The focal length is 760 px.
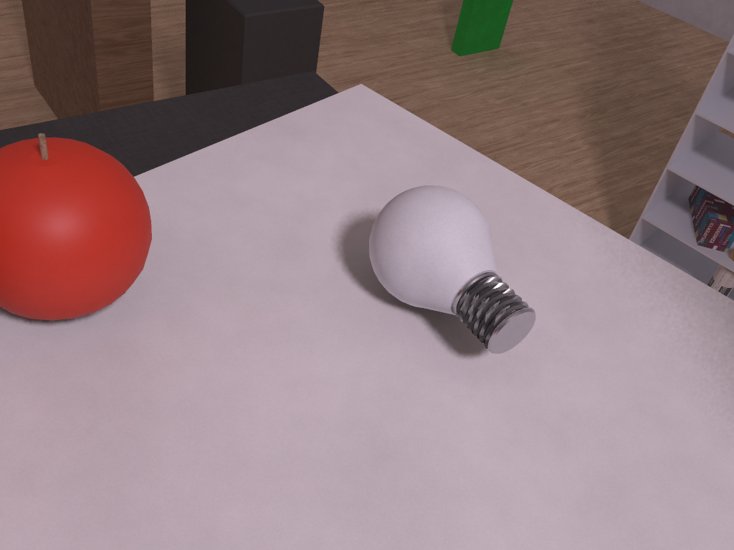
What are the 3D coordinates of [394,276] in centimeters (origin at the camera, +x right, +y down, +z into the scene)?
(1.2, 0.0, 33.0)

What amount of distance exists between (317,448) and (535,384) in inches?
4.11

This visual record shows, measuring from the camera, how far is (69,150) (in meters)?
0.292

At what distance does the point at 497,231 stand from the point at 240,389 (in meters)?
0.177

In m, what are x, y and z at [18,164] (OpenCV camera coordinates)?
(-0.129, -0.041, 0.280)

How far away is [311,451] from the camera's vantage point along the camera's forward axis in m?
0.290

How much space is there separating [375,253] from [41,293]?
13.8cm

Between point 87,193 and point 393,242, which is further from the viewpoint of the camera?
point 393,242

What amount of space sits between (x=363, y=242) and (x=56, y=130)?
7.24 inches

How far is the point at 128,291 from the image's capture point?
33.6cm

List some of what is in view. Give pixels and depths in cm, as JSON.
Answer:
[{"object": "bulb", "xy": [447, 264], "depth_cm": 31.9}]

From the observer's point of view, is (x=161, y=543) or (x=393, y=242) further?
(x=393, y=242)

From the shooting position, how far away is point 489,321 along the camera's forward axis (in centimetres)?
31.0

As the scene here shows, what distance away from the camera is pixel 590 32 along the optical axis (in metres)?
3.058

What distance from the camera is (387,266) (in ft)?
1.084

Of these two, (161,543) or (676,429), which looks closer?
(161,543)

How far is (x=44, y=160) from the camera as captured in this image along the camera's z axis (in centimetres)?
28.3

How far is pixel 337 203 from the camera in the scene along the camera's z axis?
0.408 m
